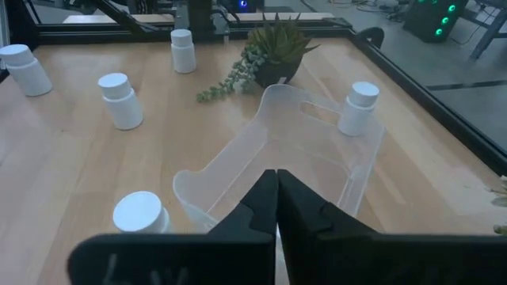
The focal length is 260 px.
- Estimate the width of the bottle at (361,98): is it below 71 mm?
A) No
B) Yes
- B
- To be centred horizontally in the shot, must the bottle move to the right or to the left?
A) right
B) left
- B
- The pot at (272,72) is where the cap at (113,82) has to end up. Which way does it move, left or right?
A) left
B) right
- B
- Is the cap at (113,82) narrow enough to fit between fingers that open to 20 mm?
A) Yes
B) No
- B
